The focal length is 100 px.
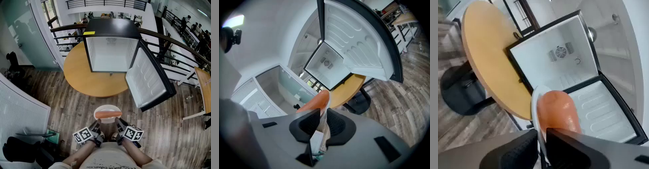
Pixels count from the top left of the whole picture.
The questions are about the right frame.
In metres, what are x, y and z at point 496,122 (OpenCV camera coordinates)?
(-0.602, 0.488, 1.191)

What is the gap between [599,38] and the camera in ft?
11.558

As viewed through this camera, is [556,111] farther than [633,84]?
No

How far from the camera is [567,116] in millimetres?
110

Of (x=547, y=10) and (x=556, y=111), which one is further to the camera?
(x=547, y=10)

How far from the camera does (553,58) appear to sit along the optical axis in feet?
2.522

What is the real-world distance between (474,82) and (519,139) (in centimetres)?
128.7

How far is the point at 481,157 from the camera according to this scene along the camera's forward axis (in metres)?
0.053

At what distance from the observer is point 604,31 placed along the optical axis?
10.089 ft

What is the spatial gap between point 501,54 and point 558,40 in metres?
0.420

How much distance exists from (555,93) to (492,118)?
1.290 meters

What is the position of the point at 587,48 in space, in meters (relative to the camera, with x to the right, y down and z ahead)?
(0.265, -0.212, 0.560)

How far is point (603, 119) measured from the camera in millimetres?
420

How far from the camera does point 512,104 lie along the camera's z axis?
45.3cm

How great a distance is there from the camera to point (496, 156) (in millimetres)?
56

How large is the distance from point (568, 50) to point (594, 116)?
0.503m

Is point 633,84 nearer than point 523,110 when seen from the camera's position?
No
